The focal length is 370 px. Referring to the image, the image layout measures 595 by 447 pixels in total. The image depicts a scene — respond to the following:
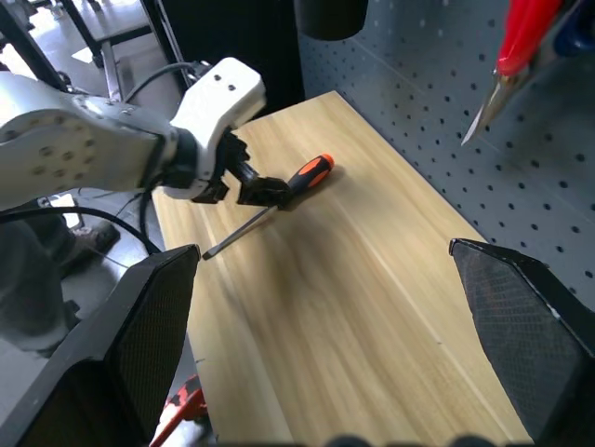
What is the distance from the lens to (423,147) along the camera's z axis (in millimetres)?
389

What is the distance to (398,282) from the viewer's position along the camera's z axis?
1.099 ft

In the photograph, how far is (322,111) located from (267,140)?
91 mm

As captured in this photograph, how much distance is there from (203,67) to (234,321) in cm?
22.3

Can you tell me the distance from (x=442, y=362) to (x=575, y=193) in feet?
0.508

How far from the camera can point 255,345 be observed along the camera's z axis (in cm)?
31.8

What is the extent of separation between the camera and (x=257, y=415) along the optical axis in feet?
0.928

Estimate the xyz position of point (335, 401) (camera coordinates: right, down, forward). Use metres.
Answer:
(0.033, 0.137, 0.281)

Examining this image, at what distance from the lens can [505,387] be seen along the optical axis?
3.16 inches

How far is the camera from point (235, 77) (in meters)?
0.287

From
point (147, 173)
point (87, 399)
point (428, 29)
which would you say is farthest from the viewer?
point (428, 29)

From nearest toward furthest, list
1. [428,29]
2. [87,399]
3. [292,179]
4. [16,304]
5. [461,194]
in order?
[87,399] < [428,29] < [461,194] < [292,179] < [16,304]

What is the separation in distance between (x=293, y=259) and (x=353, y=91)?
25.9 centimetres

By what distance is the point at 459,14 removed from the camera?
0.887 feet

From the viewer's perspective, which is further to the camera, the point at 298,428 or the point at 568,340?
the point at 298,428

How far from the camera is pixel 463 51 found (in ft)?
0.927

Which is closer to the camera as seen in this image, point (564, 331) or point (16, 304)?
point (564, 331)

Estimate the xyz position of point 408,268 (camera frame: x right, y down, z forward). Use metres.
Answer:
(0.108, 0.042, 0.342)

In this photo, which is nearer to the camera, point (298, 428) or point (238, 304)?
point (298, 428)

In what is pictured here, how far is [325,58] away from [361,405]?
45.3 cm

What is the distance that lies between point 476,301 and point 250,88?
242 millimetres

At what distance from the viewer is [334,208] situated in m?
0.402

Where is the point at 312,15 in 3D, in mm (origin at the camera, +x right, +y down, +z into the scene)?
(16, -169, 295)
